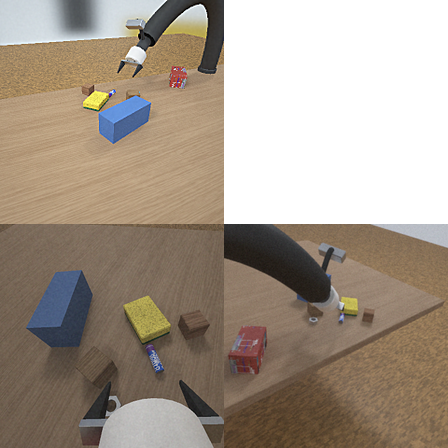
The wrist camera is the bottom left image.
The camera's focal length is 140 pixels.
How far does the nut at (117, 404) lie from the point of view of this shot? Reply in plain English.
Answer:
From the viewpoint of this photo, the nut at (117, 404) is 20.0 centimetres away.
What's the depth of the spot at pixel (66, 331) in this frame? Reply in plain English.
Answer:
The distance from the camera to the spot at pixel (66, 331) is 25.0 centimetres.
Depth reading at the block at (96, 367)? Reply in plain English.
Answer:
The image puts the block at (96, 367) at a depth of 20.8 centimetres.
Estimate depth: the spot at pixel (2, 286). Reply in plain English.
Answer:
Relative to the camera, the spot at pixel (2, 286) sits at a depth of 47.5 centimetres.
is the cube at (193, 325) closer than 9 centimetres to the camera
(Y/N)
Answer:
N.
What distance is the sponge at (147, 320) from the camera at? Reply in plain English.
Answer:
The depth of the sponge at (147, 320) is 25.1 centimetres.
